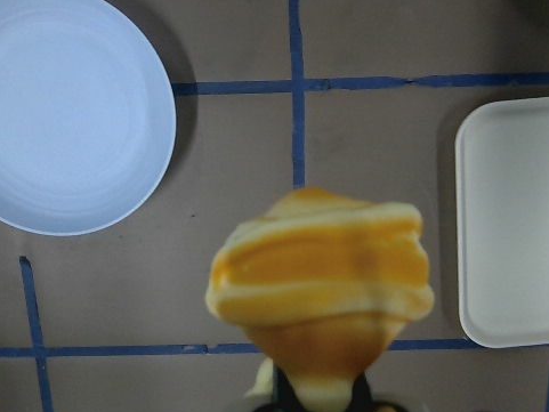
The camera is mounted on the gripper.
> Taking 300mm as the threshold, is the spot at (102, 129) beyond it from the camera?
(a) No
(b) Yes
b
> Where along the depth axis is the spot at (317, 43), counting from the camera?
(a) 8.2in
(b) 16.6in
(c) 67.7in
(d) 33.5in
b
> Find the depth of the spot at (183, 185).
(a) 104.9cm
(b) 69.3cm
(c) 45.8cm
c
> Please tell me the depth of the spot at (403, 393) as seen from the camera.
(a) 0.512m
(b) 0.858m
a
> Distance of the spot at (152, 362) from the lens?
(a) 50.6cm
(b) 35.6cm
a
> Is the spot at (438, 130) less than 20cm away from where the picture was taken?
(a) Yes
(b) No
b
